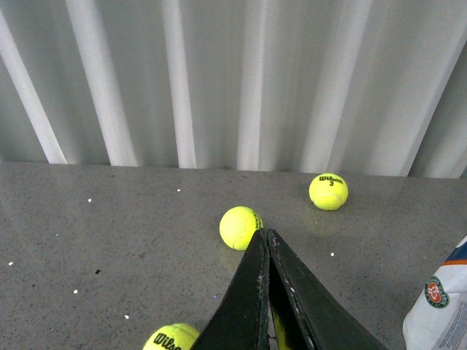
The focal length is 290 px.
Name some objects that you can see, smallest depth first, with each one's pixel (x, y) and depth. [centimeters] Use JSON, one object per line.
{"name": "white plastic bag", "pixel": [437, 320], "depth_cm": 28.2}
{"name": "yellow tennis ball", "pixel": [238, 225], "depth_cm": 42.8}
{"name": "yellow tennis ball", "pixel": [328, 191], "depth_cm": 51.4}

